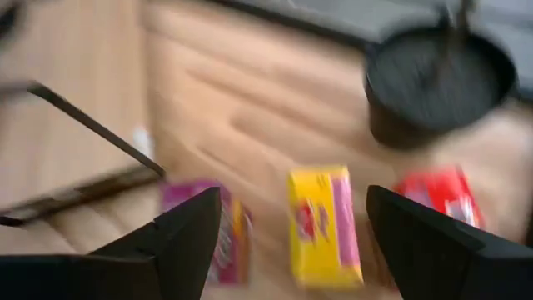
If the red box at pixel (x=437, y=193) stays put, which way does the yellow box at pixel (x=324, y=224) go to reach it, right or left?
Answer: right
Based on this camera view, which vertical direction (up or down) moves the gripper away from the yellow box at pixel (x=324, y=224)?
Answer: up
